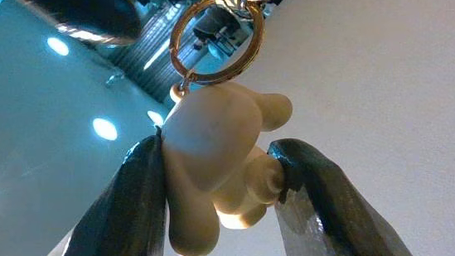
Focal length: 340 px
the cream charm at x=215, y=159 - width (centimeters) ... 3
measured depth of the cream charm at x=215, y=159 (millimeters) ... 85
